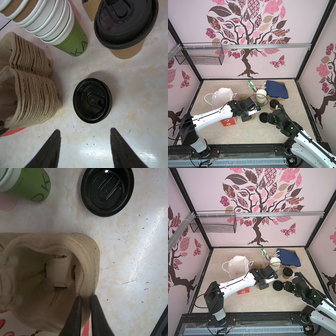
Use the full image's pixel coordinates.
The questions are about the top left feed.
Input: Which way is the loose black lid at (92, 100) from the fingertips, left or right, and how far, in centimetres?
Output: Right by 1.5 cm.
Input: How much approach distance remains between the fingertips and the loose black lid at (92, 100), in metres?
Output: 0.117 m.
